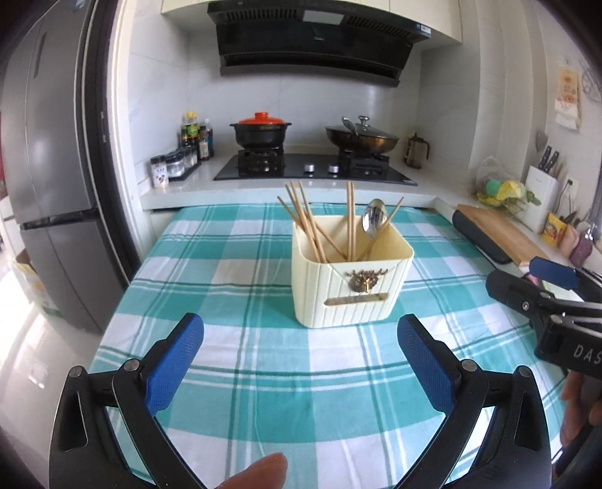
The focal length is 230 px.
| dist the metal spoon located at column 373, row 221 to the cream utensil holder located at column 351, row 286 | 0.134 m. |
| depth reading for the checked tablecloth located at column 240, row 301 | 0.377 m. |
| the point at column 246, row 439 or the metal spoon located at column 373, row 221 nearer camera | The point at column 246, row 439. |
